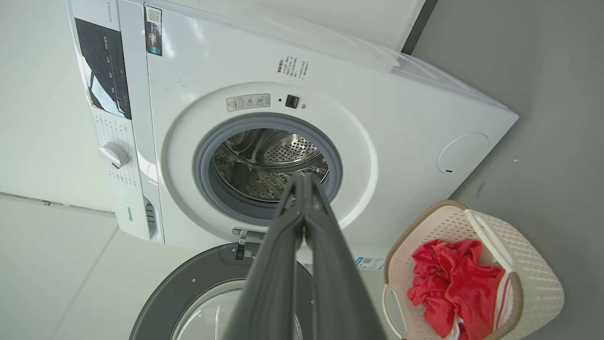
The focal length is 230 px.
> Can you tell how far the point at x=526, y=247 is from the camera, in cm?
38 cm.
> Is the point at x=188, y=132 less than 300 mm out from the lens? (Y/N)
N.
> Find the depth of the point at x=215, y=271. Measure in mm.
583 mm.
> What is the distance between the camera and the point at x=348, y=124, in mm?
466 mm.
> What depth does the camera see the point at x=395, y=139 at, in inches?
19 in.
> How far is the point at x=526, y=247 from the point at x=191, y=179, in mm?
666 mm.
